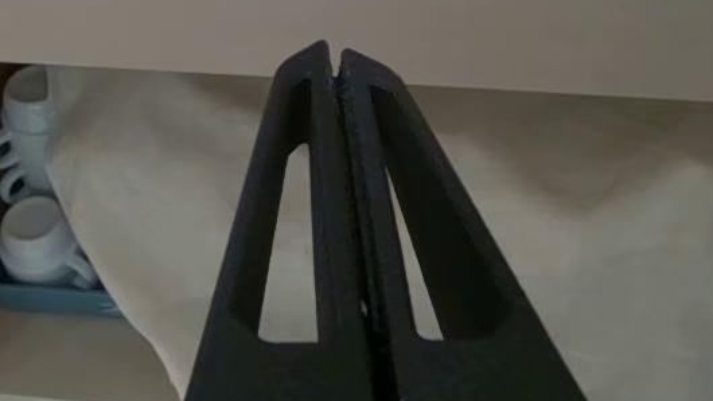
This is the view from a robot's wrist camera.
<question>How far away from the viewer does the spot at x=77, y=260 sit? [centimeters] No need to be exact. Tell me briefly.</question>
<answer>Relative to the camera, the spot at x=77, y=260 sits at a depth of 75 cm.</answer>
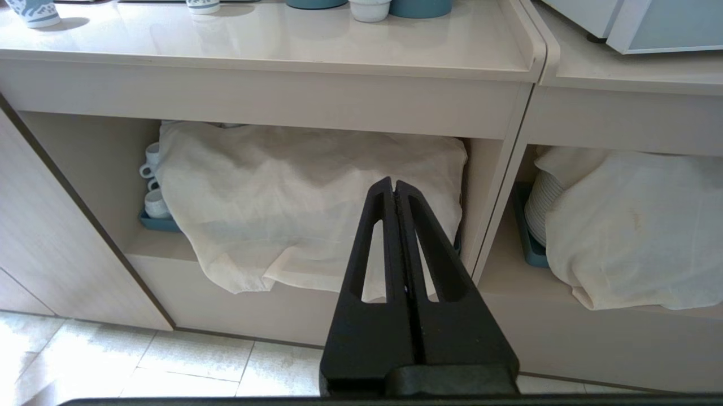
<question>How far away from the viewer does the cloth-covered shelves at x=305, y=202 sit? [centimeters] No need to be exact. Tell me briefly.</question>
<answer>Relative to the camera, the cloth-covered shelves at x=305, y=202 sits at a depth of 79 cm.</answer>
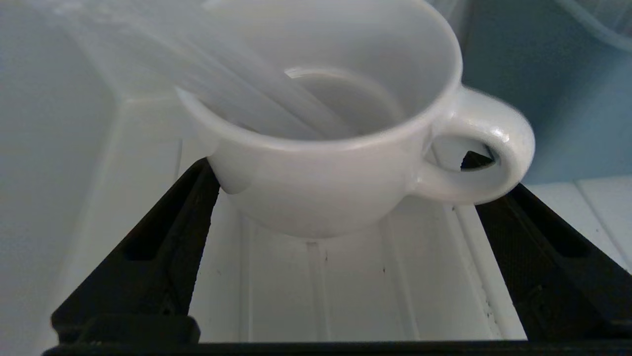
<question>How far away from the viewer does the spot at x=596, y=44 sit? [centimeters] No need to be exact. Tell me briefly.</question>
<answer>Relative to the camera, the spot at x=596, y=44 sits at a depth of 9 cm.</answer>
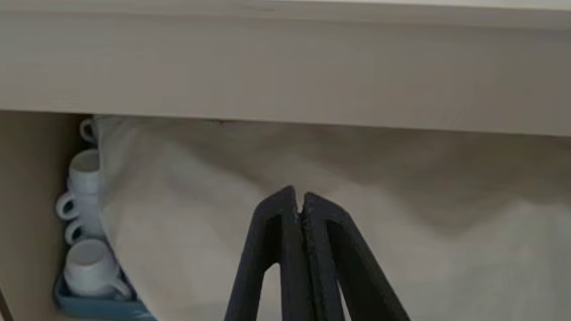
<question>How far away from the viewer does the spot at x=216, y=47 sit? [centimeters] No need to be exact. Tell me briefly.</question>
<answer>Relative to the camera, the spot at x=216, y=47 sits at a depth of 50 cm.</answer>
